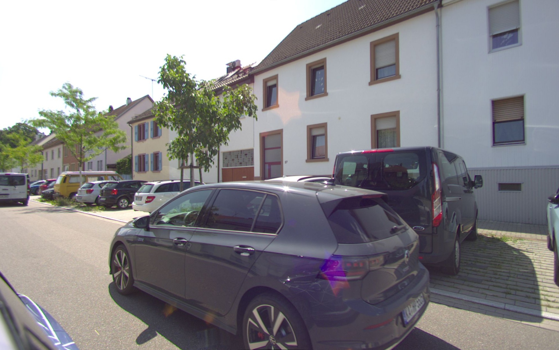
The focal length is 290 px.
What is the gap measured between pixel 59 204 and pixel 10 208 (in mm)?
2517

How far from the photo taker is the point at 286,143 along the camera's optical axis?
15.5 meters

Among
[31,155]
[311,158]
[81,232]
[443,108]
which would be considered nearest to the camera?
[81,232]

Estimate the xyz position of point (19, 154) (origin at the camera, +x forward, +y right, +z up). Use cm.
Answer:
(3147, -2772, 205)

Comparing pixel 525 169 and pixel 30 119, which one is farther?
pixel 30 119

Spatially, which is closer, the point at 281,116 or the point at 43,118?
the point at 281,116

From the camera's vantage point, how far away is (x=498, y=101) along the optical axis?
9496 mm

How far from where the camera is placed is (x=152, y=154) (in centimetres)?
2624

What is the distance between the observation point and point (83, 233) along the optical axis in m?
8.46

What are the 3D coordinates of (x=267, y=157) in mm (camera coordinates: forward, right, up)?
(17103, -452, 938)

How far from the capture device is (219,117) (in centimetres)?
867

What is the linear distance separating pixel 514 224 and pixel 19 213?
20367 millimetres

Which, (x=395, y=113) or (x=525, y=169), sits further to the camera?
(x=395, y=113)

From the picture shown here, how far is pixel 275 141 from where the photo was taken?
16.8m

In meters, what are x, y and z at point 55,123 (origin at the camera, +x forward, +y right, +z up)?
(17.69, -13.41, 2.96)

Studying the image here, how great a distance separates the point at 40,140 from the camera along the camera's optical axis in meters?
76.4

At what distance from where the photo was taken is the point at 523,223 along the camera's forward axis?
29.7ft

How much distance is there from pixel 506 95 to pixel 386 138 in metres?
4.22

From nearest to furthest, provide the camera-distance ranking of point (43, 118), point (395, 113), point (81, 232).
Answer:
point (81, 232) < point (395, 113) < point (43, 118)

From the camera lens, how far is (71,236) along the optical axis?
8021 millimetres

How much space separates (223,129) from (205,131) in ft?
3.20

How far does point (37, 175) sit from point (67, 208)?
54201 millimetres

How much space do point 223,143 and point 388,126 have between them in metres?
6.77
